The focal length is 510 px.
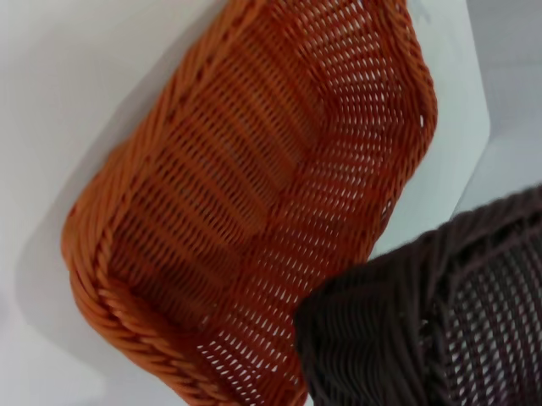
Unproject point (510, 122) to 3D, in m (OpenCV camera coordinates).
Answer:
(0.326, -0.115, 0.722)

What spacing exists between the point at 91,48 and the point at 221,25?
8.5cm

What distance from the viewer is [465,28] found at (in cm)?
64.4

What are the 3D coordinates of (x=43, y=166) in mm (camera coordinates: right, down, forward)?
(-124, -20, 274)

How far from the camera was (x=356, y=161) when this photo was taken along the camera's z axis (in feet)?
1.345

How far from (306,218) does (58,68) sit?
20.2cm

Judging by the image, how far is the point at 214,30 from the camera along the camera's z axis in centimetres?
24.7

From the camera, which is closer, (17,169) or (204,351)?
(17,169)

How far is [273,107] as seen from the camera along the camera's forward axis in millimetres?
381

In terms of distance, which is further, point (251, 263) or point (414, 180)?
point (414, 180)

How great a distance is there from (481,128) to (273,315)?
0.500 metres

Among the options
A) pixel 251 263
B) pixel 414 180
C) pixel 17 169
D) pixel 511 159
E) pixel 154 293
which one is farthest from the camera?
pixel 511 159

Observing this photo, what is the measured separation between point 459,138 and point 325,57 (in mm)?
340

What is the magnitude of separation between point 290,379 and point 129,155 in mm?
187

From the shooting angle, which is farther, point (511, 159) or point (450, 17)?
point (511, 159)

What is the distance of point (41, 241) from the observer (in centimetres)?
27.8

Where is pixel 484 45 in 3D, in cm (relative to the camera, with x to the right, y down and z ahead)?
(27.7, -21.2, 68.9)

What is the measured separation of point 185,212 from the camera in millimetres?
329

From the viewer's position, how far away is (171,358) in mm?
238

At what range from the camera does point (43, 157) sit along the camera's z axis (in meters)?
0.274

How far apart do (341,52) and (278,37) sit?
0.166 feet

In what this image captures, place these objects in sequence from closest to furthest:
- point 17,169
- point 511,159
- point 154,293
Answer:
point 17,169 < point 154,293 < point 511,159

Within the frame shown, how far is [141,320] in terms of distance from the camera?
0.731ft
